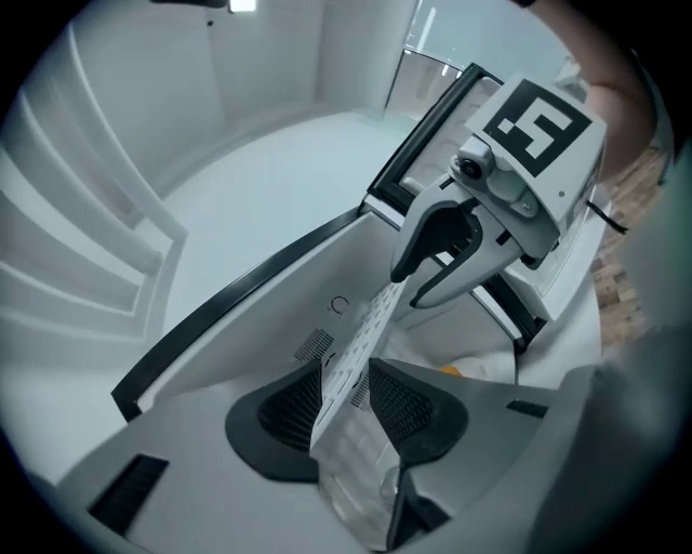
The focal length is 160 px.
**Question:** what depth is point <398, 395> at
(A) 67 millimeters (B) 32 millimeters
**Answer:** (A) 67 millimeters

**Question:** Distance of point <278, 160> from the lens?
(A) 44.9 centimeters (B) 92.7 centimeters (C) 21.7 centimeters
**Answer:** (B) 92.7 centimeters

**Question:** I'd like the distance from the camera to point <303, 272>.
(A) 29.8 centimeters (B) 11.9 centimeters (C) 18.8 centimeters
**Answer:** (C) 18.8 centimeters

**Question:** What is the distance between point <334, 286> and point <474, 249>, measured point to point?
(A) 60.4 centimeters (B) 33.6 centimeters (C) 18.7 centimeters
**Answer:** (B) 33.6 centimeters

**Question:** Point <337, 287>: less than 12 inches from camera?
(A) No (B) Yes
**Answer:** (A) No

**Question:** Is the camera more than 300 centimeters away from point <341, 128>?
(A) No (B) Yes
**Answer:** (A) No

